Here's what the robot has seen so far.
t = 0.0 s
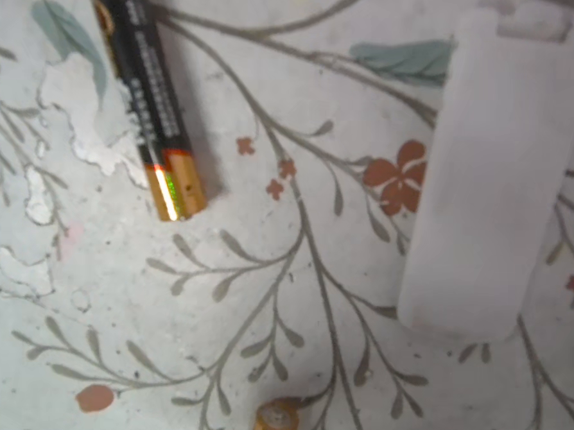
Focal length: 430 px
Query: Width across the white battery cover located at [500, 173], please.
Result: 2.9 centimetres
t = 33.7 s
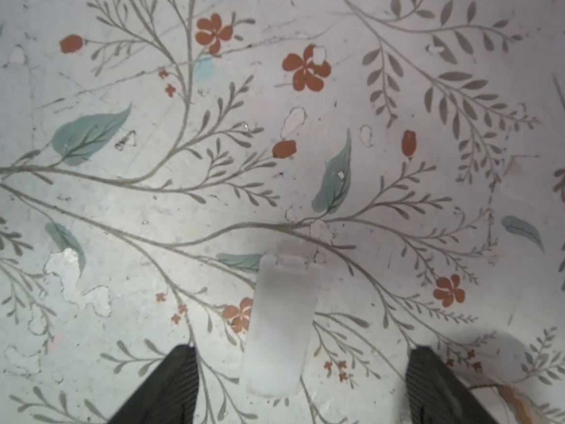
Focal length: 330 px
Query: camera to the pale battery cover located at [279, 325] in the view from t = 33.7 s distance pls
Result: 13.7 centimetres
